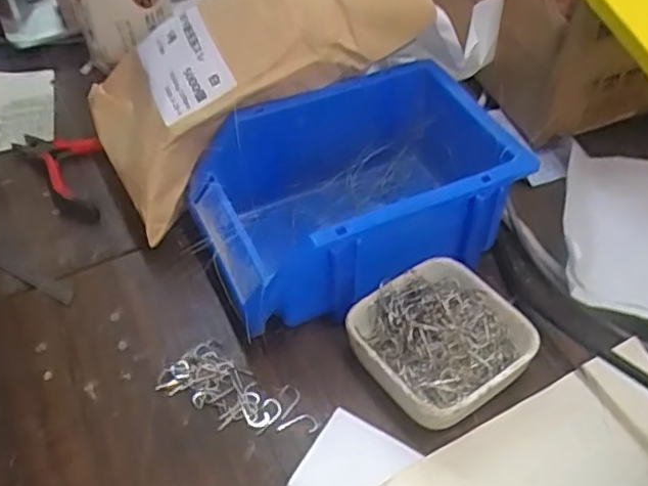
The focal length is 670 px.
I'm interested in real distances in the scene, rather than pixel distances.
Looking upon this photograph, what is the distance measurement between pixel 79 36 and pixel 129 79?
150 millimetres

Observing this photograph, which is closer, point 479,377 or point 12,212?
point 479,377

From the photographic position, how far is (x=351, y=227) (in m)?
0.34

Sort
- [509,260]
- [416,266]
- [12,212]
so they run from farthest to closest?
[12,212] → [509,260] → [416,266]

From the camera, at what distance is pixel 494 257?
0.43 m

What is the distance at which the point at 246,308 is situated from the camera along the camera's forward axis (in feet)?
1.20

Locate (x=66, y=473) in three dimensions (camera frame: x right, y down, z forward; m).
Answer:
(-0.131, 0.117, 0.343)

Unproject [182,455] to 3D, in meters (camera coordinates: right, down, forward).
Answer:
(-0.074, 0.111, 0.350)

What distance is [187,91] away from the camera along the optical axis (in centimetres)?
42.5

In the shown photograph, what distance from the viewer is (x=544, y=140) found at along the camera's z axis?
1.612ft

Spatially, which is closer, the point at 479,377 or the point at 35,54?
the point at 479,377

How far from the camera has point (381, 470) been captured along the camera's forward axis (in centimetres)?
33.5

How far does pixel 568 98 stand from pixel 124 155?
303 mm

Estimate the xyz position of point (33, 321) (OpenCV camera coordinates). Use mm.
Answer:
(-176, 48, 407)

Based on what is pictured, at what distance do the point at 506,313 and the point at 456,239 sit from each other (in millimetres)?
53

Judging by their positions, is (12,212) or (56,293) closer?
(56,293)

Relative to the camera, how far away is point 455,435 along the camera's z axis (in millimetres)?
348

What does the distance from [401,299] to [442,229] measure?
1.81 inches

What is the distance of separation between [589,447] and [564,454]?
1.4 centimetres

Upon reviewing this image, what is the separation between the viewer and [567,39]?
0.42 m

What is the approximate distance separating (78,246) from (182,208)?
0.08 meters

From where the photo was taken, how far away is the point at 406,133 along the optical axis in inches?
17.96

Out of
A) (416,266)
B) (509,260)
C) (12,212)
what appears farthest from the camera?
(12,212)
